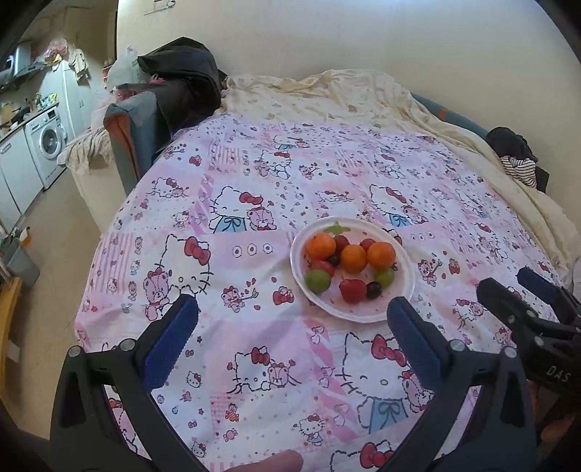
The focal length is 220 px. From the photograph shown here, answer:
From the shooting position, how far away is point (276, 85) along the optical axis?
1203mm

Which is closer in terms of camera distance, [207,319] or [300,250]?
[207,319]

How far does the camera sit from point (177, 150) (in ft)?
1.359

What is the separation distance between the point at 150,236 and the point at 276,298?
0.210m

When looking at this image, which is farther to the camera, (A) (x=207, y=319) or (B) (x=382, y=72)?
(B) (x=382, y=72)

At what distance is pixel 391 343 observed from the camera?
248 millimetres

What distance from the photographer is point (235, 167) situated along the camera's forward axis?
0.473 metres

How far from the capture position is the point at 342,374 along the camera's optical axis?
0.216m

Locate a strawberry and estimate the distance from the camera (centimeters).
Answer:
(353, 290), 28.0 centimeters

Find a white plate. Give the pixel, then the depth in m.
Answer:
(406,290), 0.294 m

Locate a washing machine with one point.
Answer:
(47, 142)

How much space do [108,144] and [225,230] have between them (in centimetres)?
56.7

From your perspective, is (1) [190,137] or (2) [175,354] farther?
(1) [190,137]

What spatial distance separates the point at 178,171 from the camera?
1.303 feet

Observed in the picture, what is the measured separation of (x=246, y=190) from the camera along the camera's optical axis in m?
0.430

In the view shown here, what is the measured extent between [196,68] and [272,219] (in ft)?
3.359

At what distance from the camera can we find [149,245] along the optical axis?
281 millimetres

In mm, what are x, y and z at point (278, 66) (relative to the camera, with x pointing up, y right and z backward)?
(1153, -91, -1229)

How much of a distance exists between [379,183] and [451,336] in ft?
1.247

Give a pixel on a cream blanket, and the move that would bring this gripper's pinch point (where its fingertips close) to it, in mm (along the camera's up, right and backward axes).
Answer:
(345, 94), offset (893, 333, -1039)

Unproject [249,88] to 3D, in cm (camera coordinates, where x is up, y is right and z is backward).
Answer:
(89.0, -25.9, -115.0)
